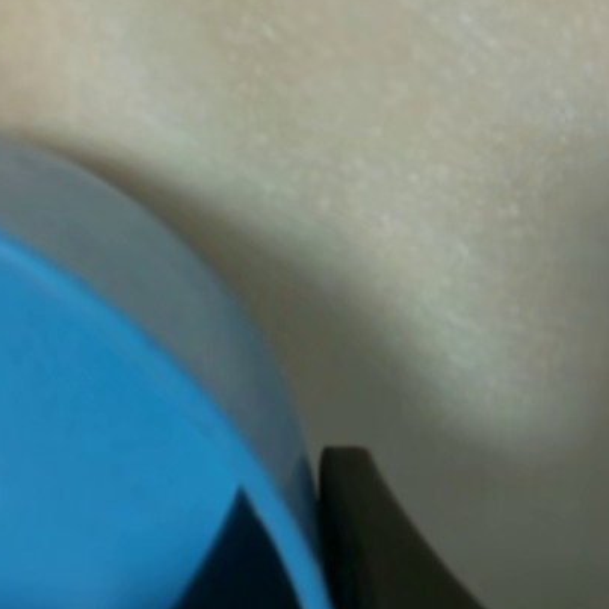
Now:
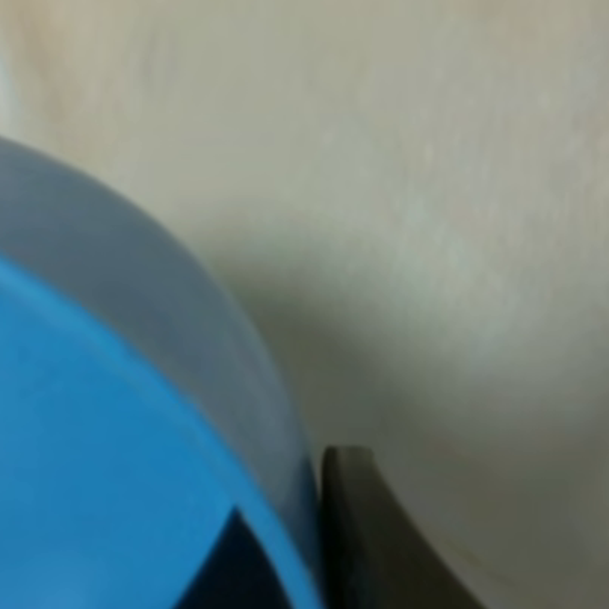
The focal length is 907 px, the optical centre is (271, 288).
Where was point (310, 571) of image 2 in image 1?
on the gripper
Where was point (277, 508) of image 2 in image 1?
on the gripper
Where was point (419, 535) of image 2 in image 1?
on the gripper
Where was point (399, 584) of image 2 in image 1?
on the gripper
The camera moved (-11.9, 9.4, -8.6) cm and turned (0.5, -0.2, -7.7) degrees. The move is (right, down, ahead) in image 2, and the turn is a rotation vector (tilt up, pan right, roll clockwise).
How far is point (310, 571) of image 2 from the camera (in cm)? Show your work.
Same point in image 1: it moves with the camera, so can't triangulate
Depth ~ 9.6 cm
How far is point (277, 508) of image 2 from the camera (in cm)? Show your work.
Same point in image 1: it moves with the camera, so can't triangulate
Depth ~ 9.7 cm
